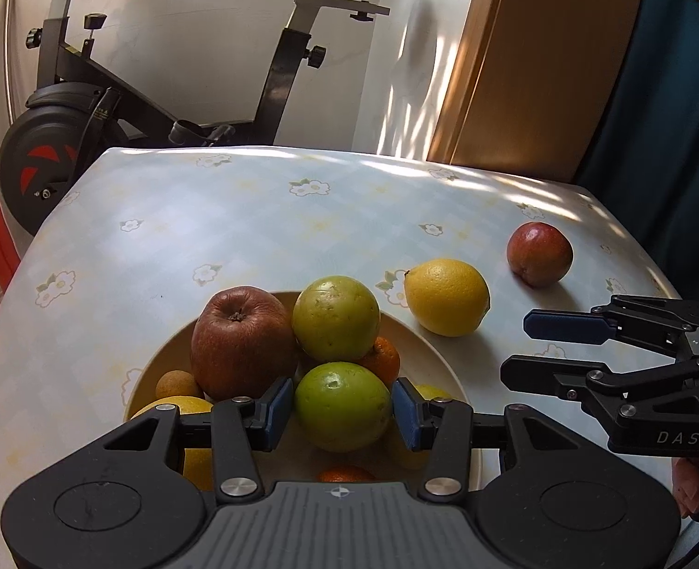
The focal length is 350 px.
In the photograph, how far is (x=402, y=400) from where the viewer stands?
0.12 metres

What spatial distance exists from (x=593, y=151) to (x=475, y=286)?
593 millimetres

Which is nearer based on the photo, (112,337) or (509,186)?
(112,337)

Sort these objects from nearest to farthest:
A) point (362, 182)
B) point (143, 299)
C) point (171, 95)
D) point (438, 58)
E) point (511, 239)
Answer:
point (143, 299), point (511, 239), point (362, 182), point (438, 58), point (171, 95)

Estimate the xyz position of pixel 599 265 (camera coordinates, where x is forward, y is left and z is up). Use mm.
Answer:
(380, -340, 31)

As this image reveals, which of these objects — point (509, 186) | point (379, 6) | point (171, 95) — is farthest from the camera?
point (171, 95)

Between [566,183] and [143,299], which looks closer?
[143,299]

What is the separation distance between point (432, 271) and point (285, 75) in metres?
0.64

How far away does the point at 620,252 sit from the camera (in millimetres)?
426

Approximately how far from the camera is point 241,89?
0.89 metres

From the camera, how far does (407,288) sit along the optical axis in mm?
246

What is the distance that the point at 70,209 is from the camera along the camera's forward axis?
293 millimetres

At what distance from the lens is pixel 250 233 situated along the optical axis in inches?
11.96

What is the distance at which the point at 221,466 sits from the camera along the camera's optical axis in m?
0.06

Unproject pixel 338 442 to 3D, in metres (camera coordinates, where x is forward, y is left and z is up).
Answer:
(0.133, 0.004, -0.065)

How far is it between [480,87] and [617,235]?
339 mm

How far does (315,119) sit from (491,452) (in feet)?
3.50

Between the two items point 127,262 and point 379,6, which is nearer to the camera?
point 127,262

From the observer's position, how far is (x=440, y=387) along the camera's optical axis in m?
0.20

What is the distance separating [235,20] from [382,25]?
408mm

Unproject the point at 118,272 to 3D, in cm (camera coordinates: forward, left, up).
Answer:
(24.6, 19.5, 1.3)

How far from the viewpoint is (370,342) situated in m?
0.18

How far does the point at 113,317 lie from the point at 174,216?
0.420 ft
